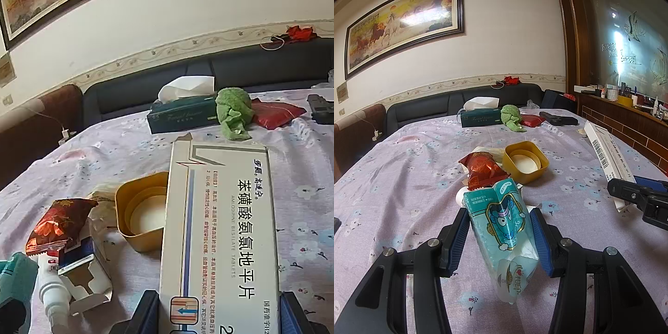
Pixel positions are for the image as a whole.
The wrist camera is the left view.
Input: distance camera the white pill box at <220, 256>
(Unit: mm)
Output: Depth: 114mm.
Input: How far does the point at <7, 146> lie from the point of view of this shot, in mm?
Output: 1597mm, roughly.
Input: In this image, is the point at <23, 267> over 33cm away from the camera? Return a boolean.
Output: False
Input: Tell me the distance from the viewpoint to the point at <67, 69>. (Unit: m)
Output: Maybe 2.207m.
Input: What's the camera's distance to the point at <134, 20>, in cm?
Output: Somewhere near 184.0cm.
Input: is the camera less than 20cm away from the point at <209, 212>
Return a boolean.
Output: True
